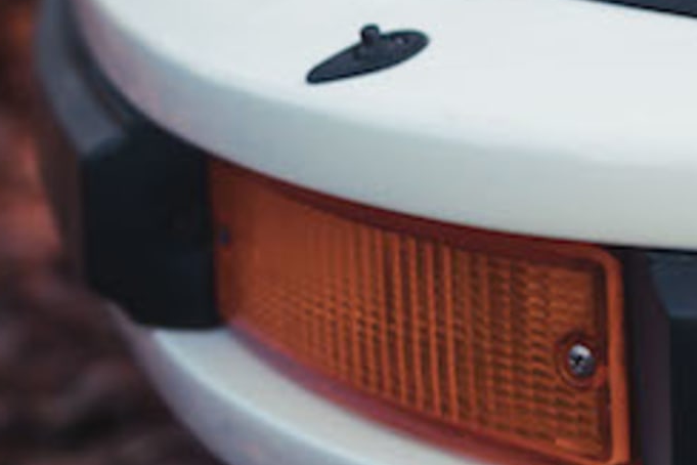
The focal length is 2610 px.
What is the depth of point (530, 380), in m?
0.603
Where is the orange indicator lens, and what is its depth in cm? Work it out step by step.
Location: (433, 321)
Endpoints: (213, 223), (628, 405)
Size in pixels = √((628 - 213)² + (405 - 223)²) = 453 px
Actual size ≈ 10.8 cm
Distance from the camera = focal length · actual size / size in pixels = 2610 · 10.8 / 453 = 62.2 cm
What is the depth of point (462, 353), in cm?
61.8
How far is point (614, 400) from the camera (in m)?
0.586
